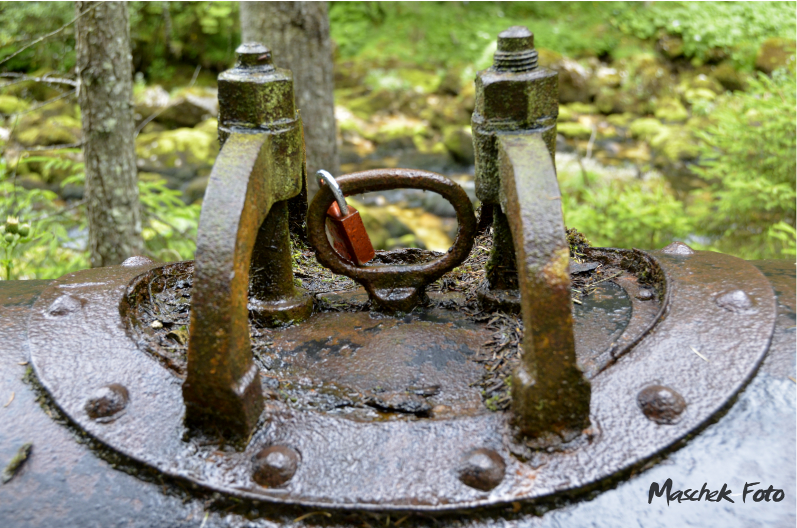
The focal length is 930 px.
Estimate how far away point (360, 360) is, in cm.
63.0
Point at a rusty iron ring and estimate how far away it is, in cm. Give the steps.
Position in the image: (393, 272)
Opposite edges: (309, 232), (476, 227)
Span in pixels = sqrt((476 - 309)**2 + (232 - 227)**2) = 167 px
True span ~ 12.2 cm
Distance = focal length * true span / span in pixels = 930 * 12.2 / 167 = 67.9 cm
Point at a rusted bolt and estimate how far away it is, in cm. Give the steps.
Position in the image: (661, 404)
Opposite edges: (637, 395), (682, 412)
Span in pixels = sqrt((682 - 637)**2 + (412 - 395)**2) = 48 px
True span ~ 2.8 cm
Distance = focal length * true span / span in pixels = 930 * 2.8 / 48 = 54.2 cm
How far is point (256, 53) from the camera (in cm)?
61.5
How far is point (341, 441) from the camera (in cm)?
54.7
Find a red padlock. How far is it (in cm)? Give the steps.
Position in the image: (346, 226)
Opposite edges: (323, 171), (362, 265)
Span in pixels = sqrt((362 - 323)**2 + (265 - 171)**2) = 102 px
True span ~ 7.6 cm
Distance = focal length * true span / span in pixels = 930 * 7.6 / 102 = 69.3 cm
